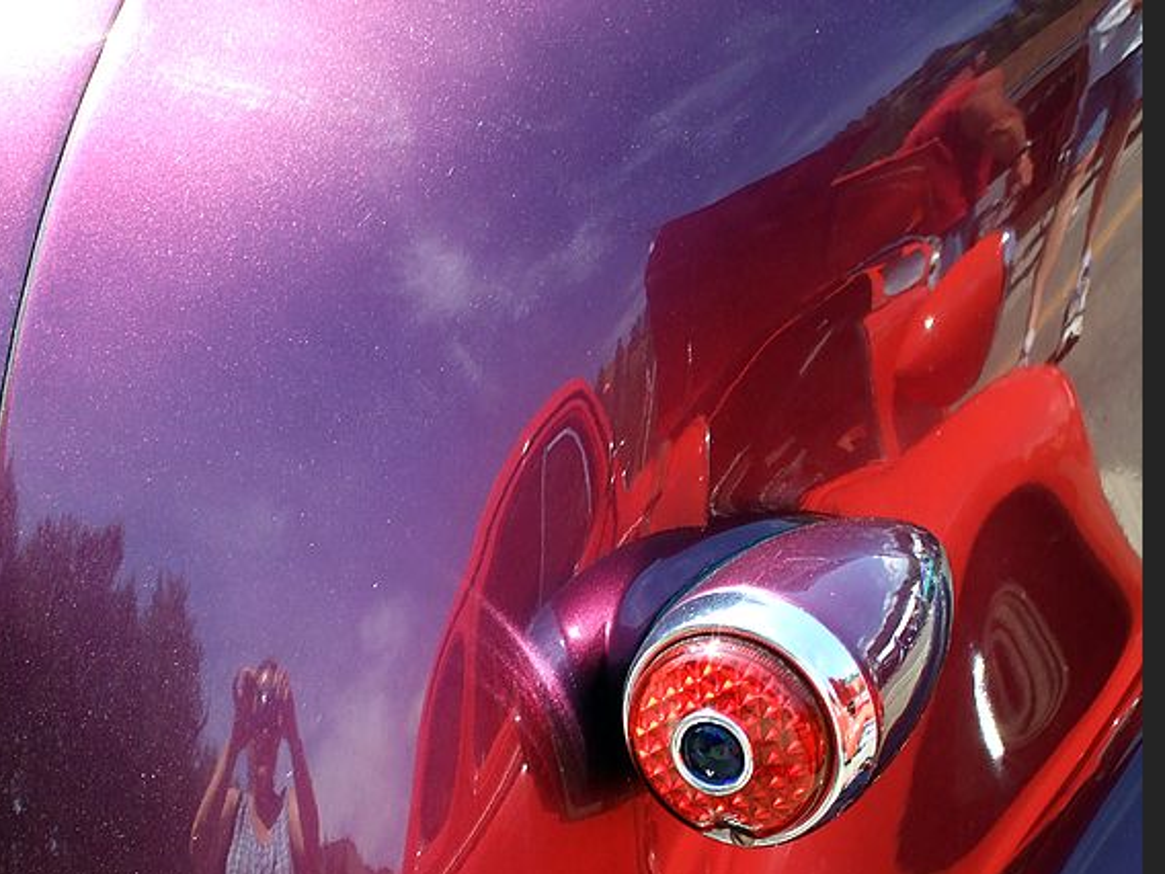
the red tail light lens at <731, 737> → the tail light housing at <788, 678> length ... 3.1 centimeters.
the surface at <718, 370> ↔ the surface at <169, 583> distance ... 23.7 centimeters.
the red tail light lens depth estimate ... 103.9 centimeters.
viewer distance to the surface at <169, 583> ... 108.7 centimeters.
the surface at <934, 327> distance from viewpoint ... 116.1 centimeters.
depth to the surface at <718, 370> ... 110.6 centimeters.
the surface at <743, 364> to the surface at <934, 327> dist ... 10.2 centimeters.
